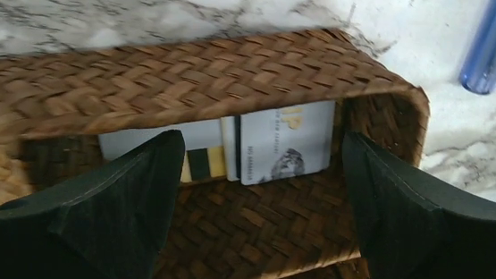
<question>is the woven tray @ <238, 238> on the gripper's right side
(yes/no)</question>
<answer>no</answer>
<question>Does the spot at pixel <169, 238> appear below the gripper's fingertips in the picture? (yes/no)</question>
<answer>yes</answer>
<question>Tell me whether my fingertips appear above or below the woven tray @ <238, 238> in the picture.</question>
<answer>above</answer>
